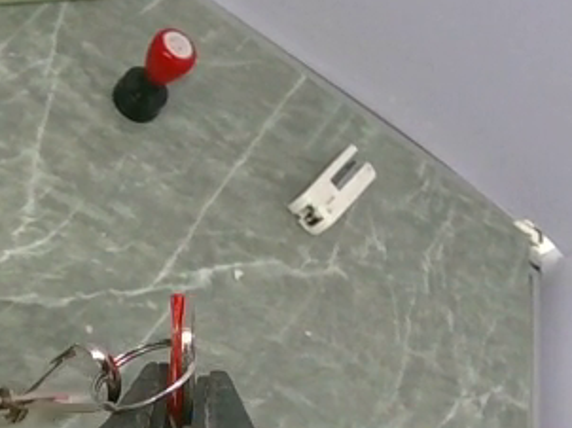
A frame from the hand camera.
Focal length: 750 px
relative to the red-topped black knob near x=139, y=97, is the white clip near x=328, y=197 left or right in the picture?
Right.
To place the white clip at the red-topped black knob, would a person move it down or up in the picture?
Up.
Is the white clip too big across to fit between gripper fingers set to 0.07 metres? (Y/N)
N.
